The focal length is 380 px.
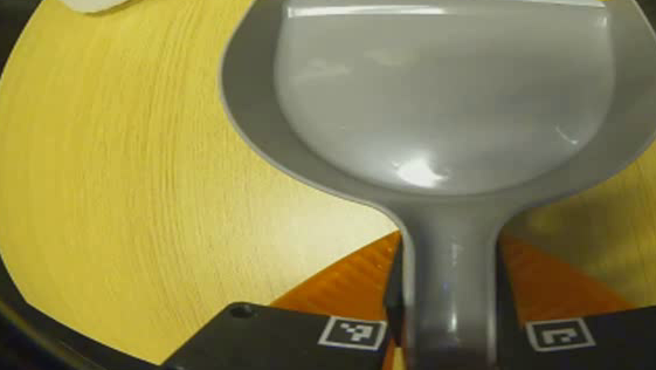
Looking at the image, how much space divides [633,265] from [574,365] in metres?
0.111

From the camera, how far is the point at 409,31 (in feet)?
0.572

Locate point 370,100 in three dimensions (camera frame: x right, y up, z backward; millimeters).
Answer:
(20, 47, -177)

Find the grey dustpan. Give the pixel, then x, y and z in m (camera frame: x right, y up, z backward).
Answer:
(446, 87), at (0.057, 0.054, -0.167)

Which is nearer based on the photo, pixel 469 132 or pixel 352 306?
pixel 352 306

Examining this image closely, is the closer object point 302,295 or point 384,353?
point 384,353

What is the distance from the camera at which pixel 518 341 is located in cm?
6.8

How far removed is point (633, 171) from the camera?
0.439 ft

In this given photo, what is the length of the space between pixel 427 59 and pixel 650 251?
157 mm

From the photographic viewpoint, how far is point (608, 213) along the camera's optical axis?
0.134 m

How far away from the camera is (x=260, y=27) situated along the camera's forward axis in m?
0.180

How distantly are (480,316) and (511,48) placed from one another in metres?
0.146

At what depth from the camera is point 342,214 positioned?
6.69 inches

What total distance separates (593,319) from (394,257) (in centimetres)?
6.8

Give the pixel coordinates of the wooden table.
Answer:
(118,175)

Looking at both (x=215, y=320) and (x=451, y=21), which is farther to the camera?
(x=451, y=21)

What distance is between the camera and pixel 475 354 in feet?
0.318

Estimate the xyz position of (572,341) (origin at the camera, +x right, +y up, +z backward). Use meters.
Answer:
(0.047, -0.043, -0.062)

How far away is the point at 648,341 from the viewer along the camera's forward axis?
0.170ft
